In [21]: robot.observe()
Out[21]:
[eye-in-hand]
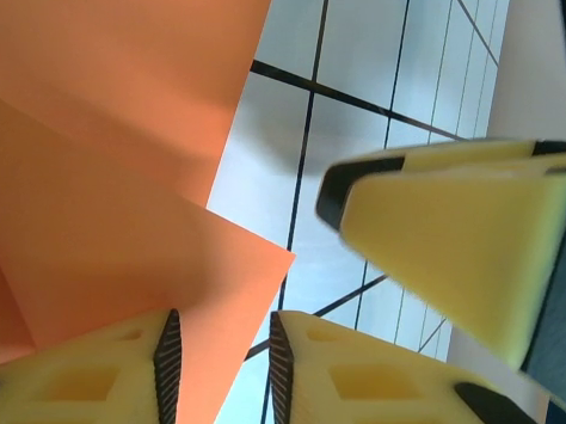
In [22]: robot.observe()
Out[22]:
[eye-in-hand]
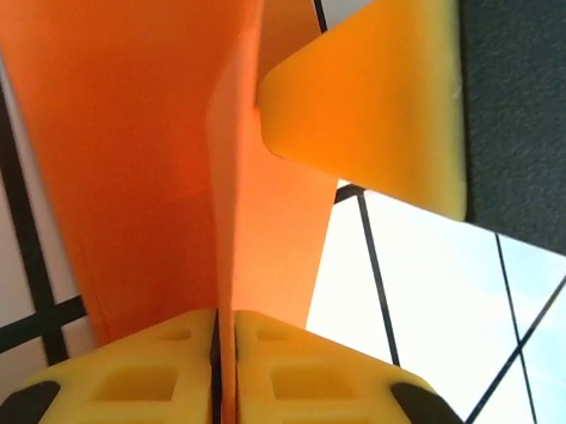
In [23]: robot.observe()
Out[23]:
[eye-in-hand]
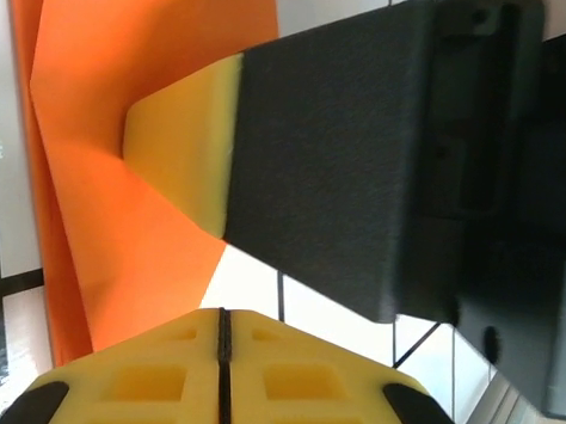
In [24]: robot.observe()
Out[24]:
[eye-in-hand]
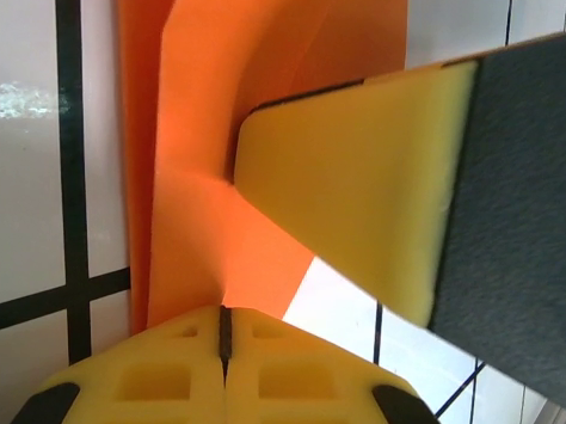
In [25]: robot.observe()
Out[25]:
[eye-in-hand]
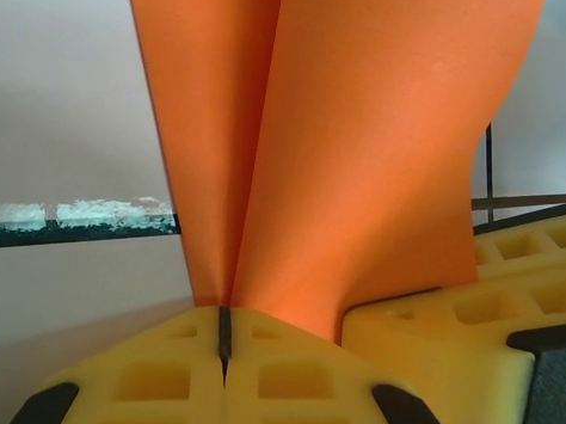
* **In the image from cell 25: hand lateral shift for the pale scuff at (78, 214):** left by 2.6 centimetres
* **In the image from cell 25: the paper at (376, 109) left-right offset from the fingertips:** right by 2.7 centimetres
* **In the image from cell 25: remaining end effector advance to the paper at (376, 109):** 1.2 centimetres
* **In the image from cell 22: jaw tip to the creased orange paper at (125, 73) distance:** 5.6 centimetres
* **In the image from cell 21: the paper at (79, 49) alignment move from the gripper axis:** left by 3.0 centimetres, then up by 5.0 centimetres
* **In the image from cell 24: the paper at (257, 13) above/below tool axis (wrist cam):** up by 5.8 centimetres
